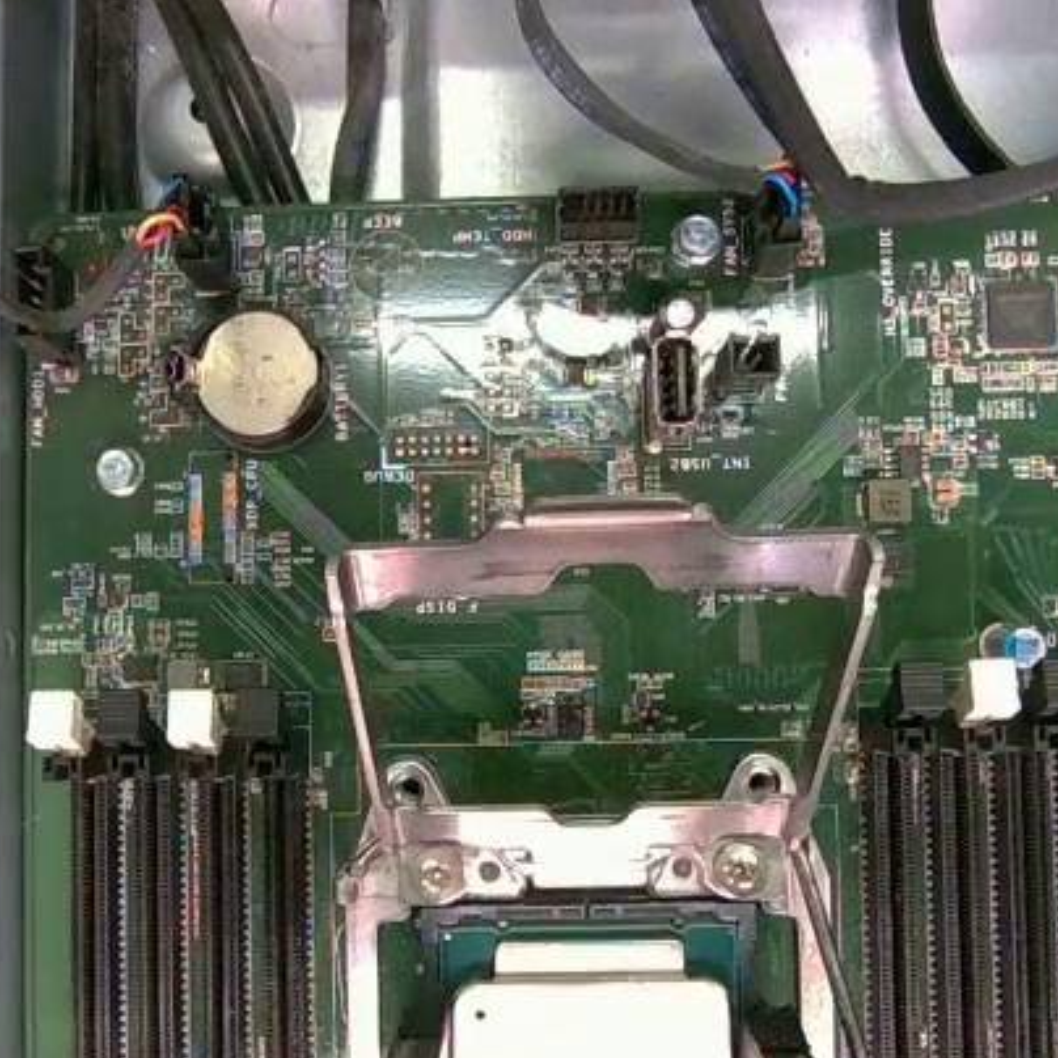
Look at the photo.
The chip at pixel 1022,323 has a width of 1.1 centimetres.
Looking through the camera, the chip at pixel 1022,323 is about 16.5 centimetres away.
